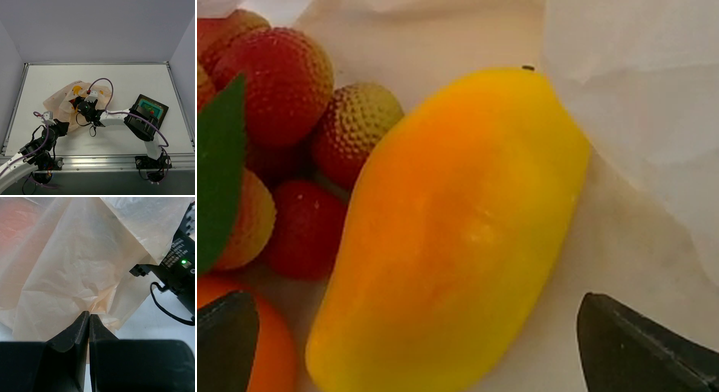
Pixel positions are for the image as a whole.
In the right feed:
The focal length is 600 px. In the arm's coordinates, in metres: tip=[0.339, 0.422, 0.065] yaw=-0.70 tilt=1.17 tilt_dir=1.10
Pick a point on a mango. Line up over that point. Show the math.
Mango: at (450, 233)
Going straight down, the gripper lands at: (449, 314)
Offset right in the picture ≈ 0.003 m
Offset up in the picture ≈ 0.021 m
Picture right, in the arm's axes = (cos(yaw), sin(yaw)) = (cos(-0.70), sin(-0.70)) = (0.765, -0.644)
Picture up, in the arm's axes = (-sin(yaw), cos(yaw)) = (0.644, 0.765)
Move = offset right × picture right + offset up × picture up = 0.003 × (0.765, -0.644) + 0.021 × (0.644, 0.765) = (0.016, 0.014) m
New position = tip + move = (0.339, 0.422) + (0.016, 0.014) = (0.355, 0.436) m
Length of the move = √(0.016² + 0.014²) = 0.021 m
Lined up before moving (within 0.02 m)? 0.021 ≥ 0.02, so no
